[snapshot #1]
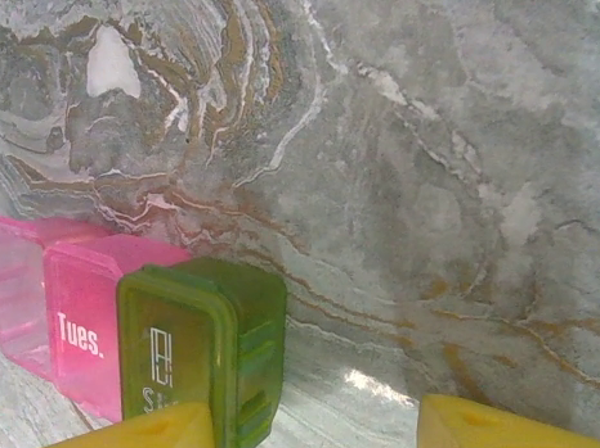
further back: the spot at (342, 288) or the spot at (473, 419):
the spot at (342, 288)
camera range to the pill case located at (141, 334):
10 centimetres
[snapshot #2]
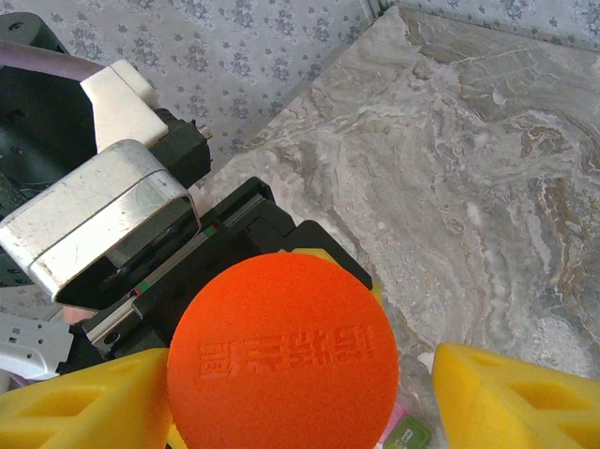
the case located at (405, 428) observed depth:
34 centimetres
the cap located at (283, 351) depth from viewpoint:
8 centimetres
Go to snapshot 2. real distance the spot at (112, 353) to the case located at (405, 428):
30 centimetres
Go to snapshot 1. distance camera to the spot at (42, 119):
15 centimetres
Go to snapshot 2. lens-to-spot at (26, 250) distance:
8 centimetres
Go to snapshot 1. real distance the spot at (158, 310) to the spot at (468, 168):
6 centimetres
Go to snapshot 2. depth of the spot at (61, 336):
45 centimetres
